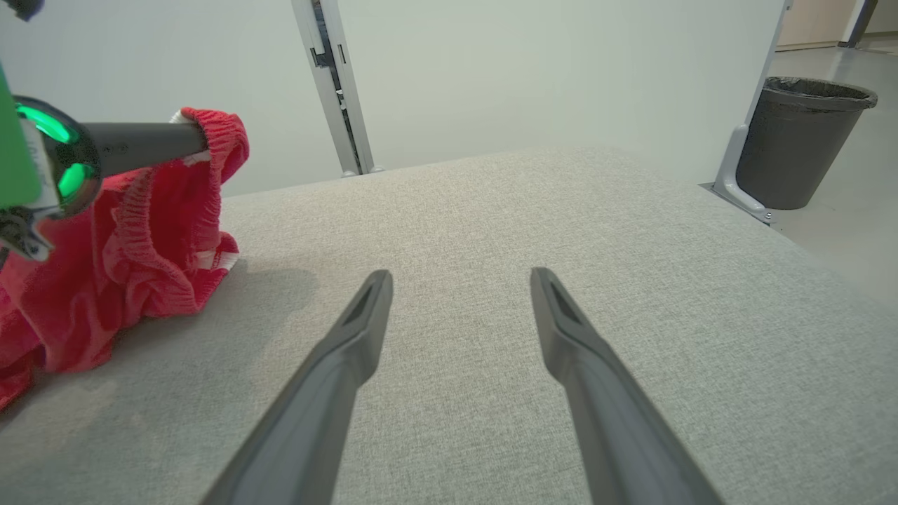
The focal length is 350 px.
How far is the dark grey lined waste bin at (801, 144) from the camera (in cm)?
87.9
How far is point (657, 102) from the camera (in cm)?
84.3
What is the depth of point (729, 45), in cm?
77.9
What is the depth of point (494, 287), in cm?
26.2
